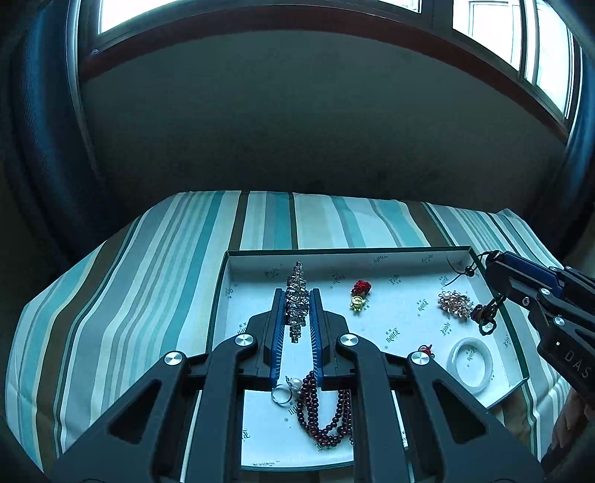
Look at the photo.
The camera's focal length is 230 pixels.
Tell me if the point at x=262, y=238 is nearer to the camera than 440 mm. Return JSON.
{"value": true}
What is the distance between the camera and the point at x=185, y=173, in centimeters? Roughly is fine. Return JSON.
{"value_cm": 59}
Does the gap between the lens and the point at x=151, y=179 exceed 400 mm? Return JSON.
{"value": true}
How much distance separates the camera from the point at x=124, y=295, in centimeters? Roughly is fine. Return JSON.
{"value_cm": 24}
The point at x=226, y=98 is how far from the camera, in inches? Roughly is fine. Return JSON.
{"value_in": 18}
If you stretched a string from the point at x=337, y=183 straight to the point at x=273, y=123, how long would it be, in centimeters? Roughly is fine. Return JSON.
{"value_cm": 25}
